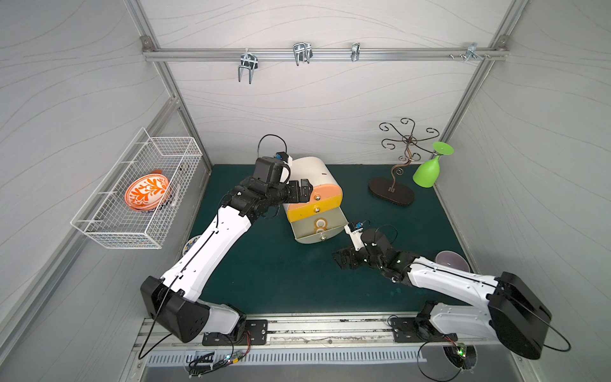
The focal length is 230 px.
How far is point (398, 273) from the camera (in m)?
0.613
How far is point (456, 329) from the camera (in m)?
0.586
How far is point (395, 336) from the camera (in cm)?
74.4
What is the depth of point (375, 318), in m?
0.790
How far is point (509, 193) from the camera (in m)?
0.786
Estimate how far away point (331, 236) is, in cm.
93.6
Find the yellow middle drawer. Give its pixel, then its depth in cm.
(296, 213), 89.6 cm
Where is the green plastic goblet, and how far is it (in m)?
(426, 176), 0.888 m
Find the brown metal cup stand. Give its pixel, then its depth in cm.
(392, 191), 111.4 cm
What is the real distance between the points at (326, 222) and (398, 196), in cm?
37.7
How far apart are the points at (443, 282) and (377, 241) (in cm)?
17.6
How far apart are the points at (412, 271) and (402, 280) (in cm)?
4.9
